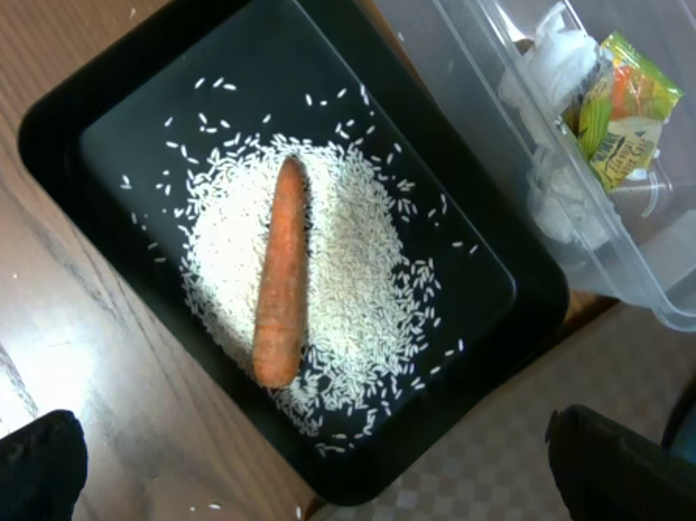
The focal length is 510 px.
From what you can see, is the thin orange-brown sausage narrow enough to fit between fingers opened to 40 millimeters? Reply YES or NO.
YES
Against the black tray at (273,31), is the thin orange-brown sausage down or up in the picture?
down
